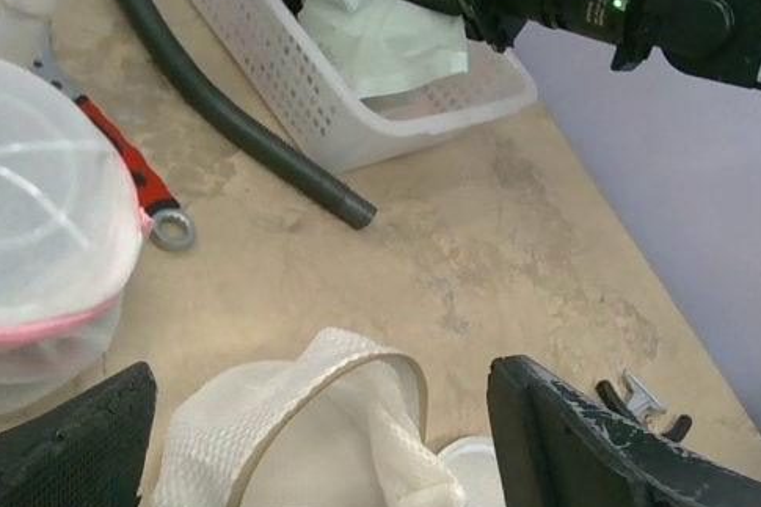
How far is it from the fingertips to the black hose at (234, 124)? [inches]

Around 16.5 inches

Robot, how far forward along the tool axis is the laundry bag at (309, 498) from your fingertips? [inches]

Around 3.4 inches

Sideways move to line up with the laundry bag at (309, 498), please. [inches]

Left by 1.1 inches

